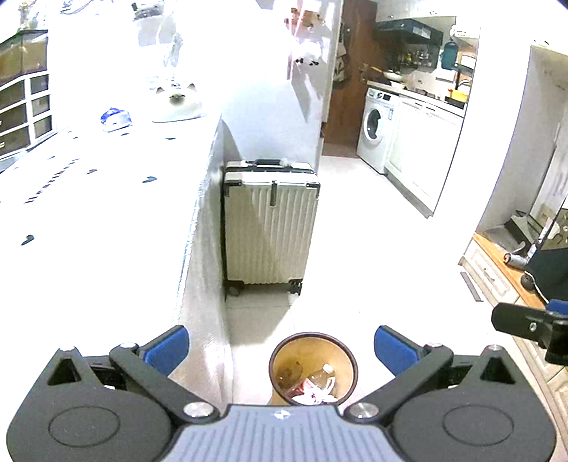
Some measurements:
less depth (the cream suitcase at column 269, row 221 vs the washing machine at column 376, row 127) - the cream suitcase
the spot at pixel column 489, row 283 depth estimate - 130 cm
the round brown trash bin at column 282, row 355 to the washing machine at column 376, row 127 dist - 255 cm
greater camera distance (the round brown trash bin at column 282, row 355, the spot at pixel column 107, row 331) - the round brown trash bin at column 282, row 355
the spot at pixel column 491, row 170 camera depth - 128 cm
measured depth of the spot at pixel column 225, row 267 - 117 cm
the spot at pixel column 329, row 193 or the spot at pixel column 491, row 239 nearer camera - the spot at pixel column 491, row 239
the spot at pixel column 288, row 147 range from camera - 112 cm
